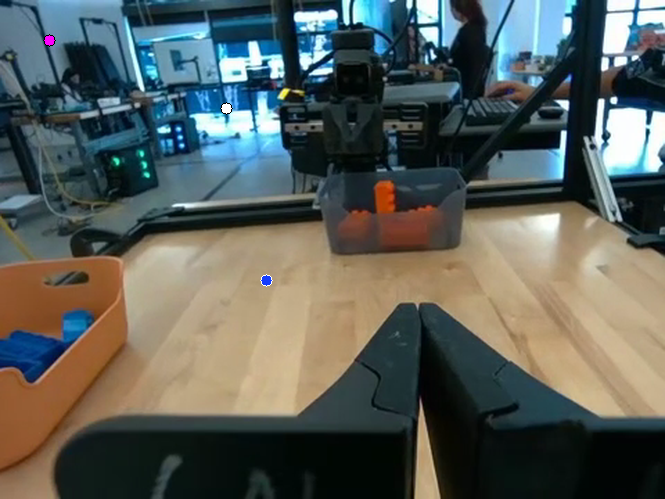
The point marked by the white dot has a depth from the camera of 4.7 m.
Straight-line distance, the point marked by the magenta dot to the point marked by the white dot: 1.5 m.
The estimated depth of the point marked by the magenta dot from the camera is 3.8 m.
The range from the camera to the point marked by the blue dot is 0.6 m.
